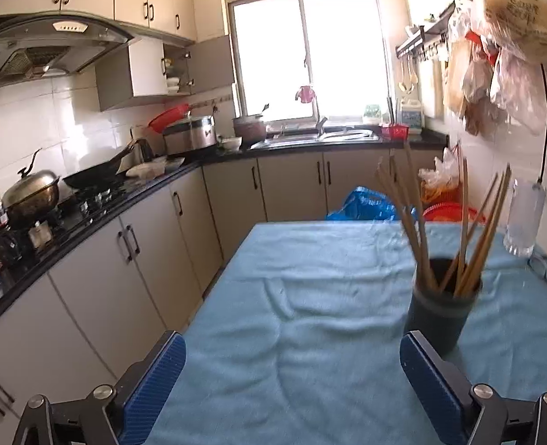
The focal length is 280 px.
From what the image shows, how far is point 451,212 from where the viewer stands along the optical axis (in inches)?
34.61

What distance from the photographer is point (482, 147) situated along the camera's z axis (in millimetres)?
857

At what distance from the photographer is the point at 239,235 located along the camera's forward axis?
1770 millimetres

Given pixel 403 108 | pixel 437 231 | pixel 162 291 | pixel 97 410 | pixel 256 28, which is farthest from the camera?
pixel 256 28

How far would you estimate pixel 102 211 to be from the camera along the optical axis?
912 mm

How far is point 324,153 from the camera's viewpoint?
144.0 cm

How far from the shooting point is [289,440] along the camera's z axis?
0.658ft

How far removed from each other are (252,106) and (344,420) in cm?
214.0

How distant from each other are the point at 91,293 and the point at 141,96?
3.865 feet

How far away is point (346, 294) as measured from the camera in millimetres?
397

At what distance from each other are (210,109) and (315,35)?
0.98m

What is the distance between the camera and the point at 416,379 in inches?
3.22

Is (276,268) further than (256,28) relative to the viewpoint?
No

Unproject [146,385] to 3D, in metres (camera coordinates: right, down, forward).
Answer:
(-0.043, 0.052, 0.071)

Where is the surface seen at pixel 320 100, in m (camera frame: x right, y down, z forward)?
(0.332, -0.926, 1.897)

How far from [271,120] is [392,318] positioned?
1953 mm

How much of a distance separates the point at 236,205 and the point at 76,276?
1.09m

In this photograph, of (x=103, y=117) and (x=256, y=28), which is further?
(x=256, y=28)

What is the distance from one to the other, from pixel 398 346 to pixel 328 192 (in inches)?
50.45

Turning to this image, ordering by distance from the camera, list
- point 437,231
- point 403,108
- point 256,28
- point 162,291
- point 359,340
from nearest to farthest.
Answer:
point 359,340
point 437,231
point 162,291
point 403,108
point 256,28

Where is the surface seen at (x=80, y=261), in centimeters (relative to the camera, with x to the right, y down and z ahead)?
(-64.5, 10.7, 74.2)

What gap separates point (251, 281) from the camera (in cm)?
46.5

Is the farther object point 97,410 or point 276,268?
point 276,268
